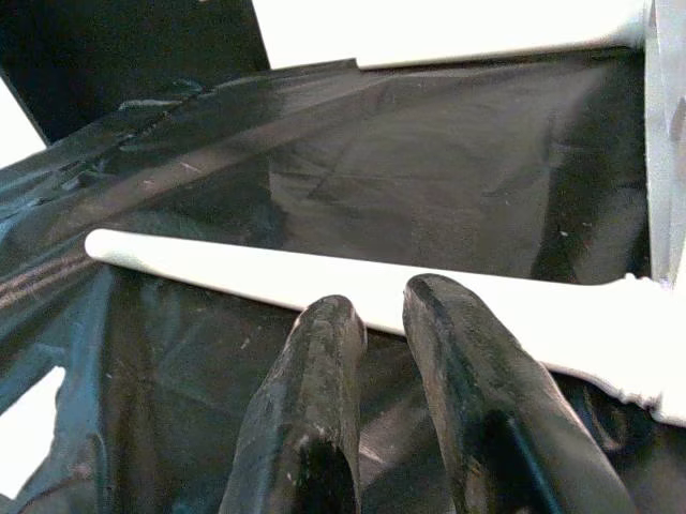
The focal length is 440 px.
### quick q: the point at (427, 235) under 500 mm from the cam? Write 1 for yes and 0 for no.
1

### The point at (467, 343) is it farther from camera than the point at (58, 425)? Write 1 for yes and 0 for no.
0

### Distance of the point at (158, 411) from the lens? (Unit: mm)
215 mm

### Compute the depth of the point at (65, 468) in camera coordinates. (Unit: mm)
196 mm

